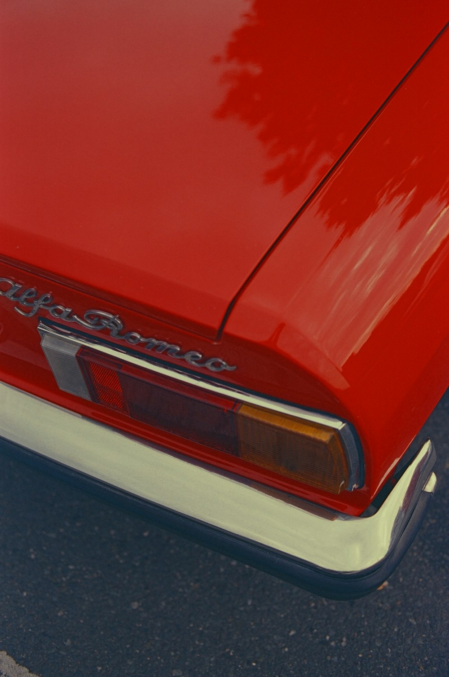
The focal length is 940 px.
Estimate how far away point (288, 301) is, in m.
0.87
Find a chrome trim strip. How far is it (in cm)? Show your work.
Pixel: (217, 390)
Edge pixels: (41, 322), (358, 450)
Apparent span = sqrt((358 - 41)^2 + (450 - 322)^2) = 342 px
True span ≈ 33.4 cm
Depth = focal length * true span / apparent span = 940 * 33.4 / 342 = 91.8 cm
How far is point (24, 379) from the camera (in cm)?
110.2
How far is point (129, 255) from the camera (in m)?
0.92
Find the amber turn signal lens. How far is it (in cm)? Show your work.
Pixel: (292, 447)
Edge pixels: (236, 418), (347, 474)
Apparent span = sqrt((347 - 236)^2 + (474 - 418)^2) = 124 px
True span ≈ 12.2 cm
Depth = focal length * true span / apparent span = 940 * 12.2 / 124 = 92.5 cm
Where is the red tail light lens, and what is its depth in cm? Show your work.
Pixel: (207, 414)
Edge pixels: (42, 346), (356, 470)
Apparent span = sqrt((356 - 42)^2 + (470 - 346)^2) = 338 px
True span ≈ 34.0 cm
Depth = focal length * true span / apparent span = 940 * 34.0 / 338 = 94.6 cm
